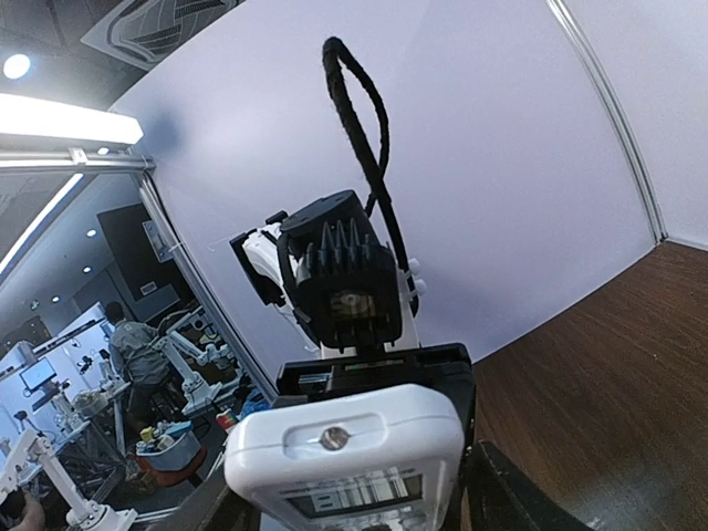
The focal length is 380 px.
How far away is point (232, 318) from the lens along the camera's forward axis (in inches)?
31.69

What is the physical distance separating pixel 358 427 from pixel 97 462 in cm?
377.7

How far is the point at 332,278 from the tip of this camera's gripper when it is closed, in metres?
0.066

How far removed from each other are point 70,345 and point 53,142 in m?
3.746

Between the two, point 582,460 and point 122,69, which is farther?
point 122,69

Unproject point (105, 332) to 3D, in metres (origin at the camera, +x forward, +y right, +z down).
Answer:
(3.587, -2.916, 0.793)

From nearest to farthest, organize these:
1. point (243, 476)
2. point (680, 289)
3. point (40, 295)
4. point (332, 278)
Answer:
point (243, 476), point (332, 278), point (680, 289), point (40, 295)

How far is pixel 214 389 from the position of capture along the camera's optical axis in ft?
4.353

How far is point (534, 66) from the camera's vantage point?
2.229ft

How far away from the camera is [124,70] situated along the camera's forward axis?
2.071m

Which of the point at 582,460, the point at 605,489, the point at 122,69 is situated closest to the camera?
the point at 605,489

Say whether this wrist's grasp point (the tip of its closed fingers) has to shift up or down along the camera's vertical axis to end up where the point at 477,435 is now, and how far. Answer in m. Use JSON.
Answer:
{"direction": "down", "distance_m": 0.224}

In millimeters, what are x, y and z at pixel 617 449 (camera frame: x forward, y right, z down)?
(357, 329, 237)

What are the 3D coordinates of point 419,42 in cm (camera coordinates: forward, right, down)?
(68.2, 12.6, -45.9)

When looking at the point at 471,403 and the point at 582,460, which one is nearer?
the point at 471,403

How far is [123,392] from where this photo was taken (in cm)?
292.9

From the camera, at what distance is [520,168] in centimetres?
72.4

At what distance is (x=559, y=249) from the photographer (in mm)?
750

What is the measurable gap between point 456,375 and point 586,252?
75.4 centimetres

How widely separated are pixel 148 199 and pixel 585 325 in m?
0.960

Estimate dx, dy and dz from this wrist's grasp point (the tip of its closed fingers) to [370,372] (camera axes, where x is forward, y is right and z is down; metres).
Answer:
(0.087, 0.004, -0.001)

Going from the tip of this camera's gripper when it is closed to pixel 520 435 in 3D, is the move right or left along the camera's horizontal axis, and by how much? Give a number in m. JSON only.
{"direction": "right", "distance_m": 0.242}

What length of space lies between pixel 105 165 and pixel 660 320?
104.6 cm

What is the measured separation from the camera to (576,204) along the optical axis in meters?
0.731

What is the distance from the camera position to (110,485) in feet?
7.799

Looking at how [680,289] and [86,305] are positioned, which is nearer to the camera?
[680,289]

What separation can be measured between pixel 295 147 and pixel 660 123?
0.778 metres
